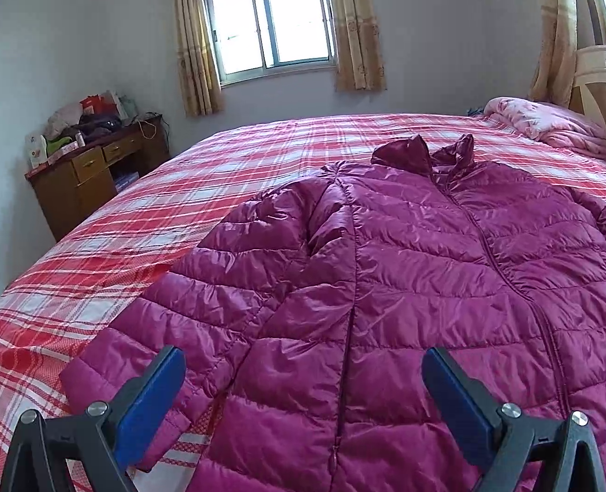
- ok so pixel x=91, y=325 and pixel x=115, y=336, which one is further away from the camera in this shot
- Pixel x=91, y=325
- ok so pixel x=265, y=456 and pixel x=177, y=136, which one is further away from the camera in this shot
- Pixel x=177, y=136
- ok so pixel x=241, y=456 and pixel x=117, y=107, which one is further away from the camera in this shot
- Pixel x=117, y=107
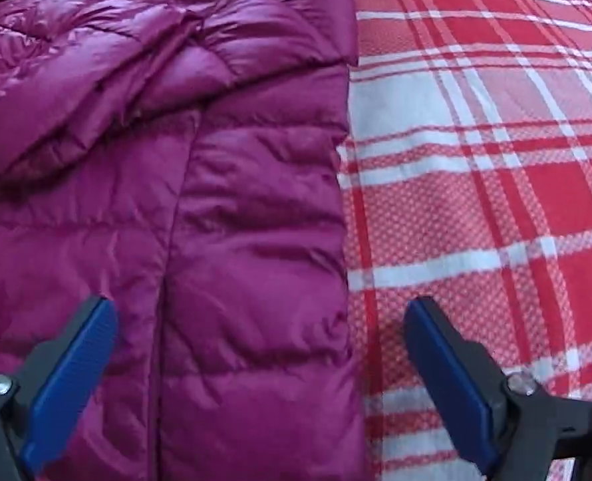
- ok so pixel x=583, y=120 and pixel x=72, y=479, which one is further away from the camera in this shot
- Pixel x=583, y=120
- ok so pixel x=213, y=333 and pixel x=61, y=69, which one is further away from the camera in this shot
- Pixel x=61, y=69
- ok so pixel x=535, y=78 and pixel x=163, y=219, which one is further away from the camera in this shot
- Pixel x=535, y=78
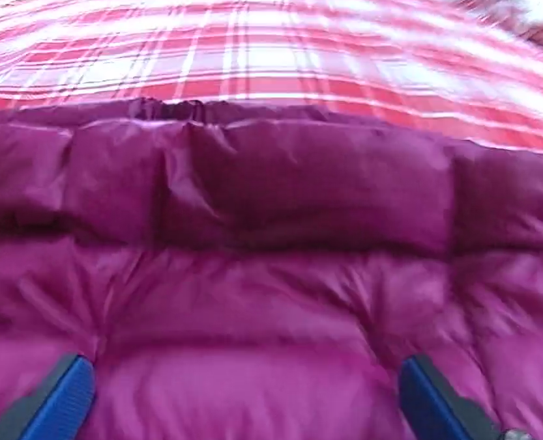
- ok so pixel x=311, y=170 and pixel x=134, y=336, which one is further away from the camera in this shot
- Pixel x=311, y=170
- ok so pixel x=509, y=268 and pixel x=344, y=64, which one is further away from the camera in this shot
- Pixel x=344, y=64
- ok so pixel x=390, y=243 and pixel x=421, y=84, which one is further away from the camera in this shot
- Pixel x=421, y=84
